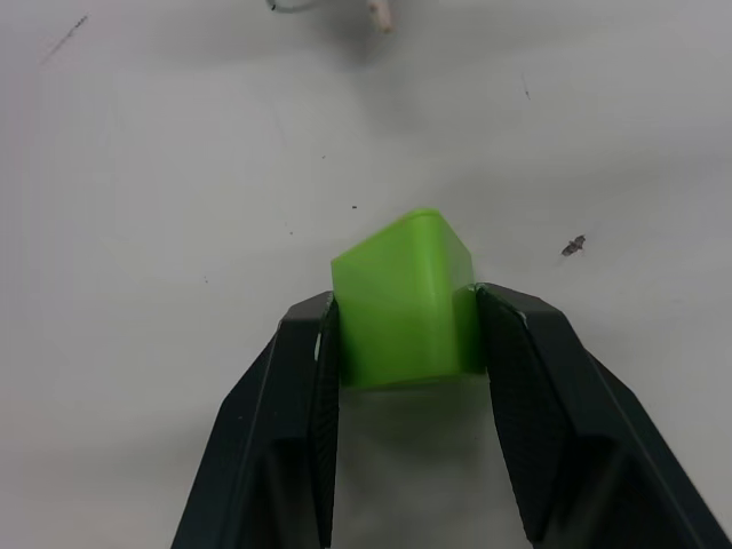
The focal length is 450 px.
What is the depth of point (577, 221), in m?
0.10
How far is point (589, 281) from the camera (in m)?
0.10
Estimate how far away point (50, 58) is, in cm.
13.2
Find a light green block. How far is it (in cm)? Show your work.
Location: (403, 304)
Edge pixels: (396, 221), (414, 382)
Span in pixels = √((414 - 396)² + (382 - 221)²) = 162 px
Physical span ≈ 3.0 cm
Depth = focal length × physical span / span in pixels = 450 × 3.0 / 162 = 8.3 cm
